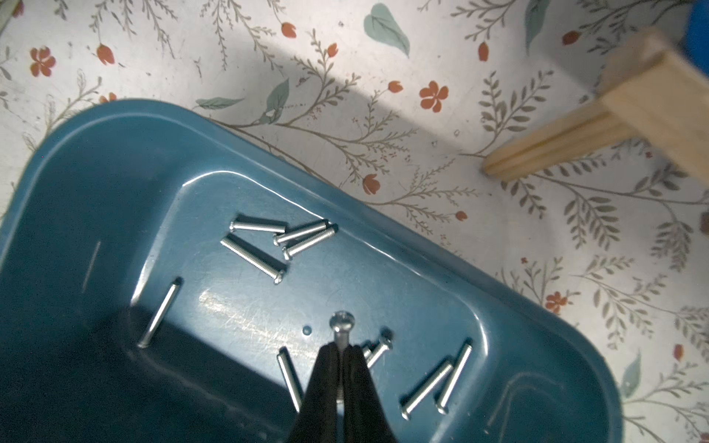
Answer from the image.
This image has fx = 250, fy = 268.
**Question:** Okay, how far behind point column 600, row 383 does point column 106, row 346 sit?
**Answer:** The range offset of point column 106, row 346 beyond point column 600, row 383 is 50 millimeters.

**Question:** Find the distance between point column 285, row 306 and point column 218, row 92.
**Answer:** The direct distance between point column 285, row 306 and point column 218, row 92 works out to 130 millimeters.

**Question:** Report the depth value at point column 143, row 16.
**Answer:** Point column 143, row 16 has a depth from the camera of 148 millimeters.

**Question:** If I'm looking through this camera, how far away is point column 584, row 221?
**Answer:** The distance from the camera to point column 584, row 221 is 155 millimeters.

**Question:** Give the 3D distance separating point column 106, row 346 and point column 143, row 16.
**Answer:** The distance from point column 106, row 346 to point column 143, row 16 is 183 millimeters.

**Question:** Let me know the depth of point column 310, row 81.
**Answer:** The distance between the lens and point column 310, row 81 is 152 millimeters.

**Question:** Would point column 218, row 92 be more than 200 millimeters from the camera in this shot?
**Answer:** No

